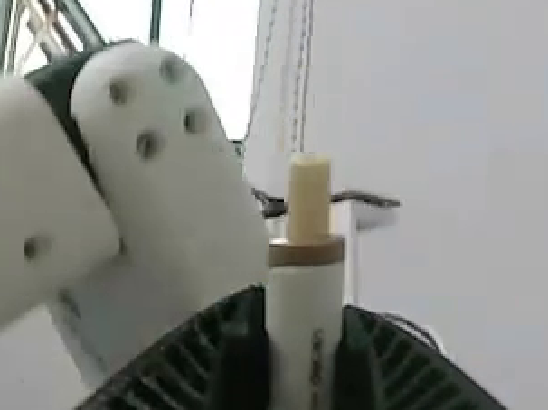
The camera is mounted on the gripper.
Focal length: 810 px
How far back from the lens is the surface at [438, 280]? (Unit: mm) 589 millimeters
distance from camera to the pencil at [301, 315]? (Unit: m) 0.126 meters
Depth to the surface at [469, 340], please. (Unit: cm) 56.6 centimeters
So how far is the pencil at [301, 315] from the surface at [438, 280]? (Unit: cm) 47.9 centimeters
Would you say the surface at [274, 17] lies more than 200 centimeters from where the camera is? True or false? false
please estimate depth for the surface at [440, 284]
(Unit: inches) 23.1 inches
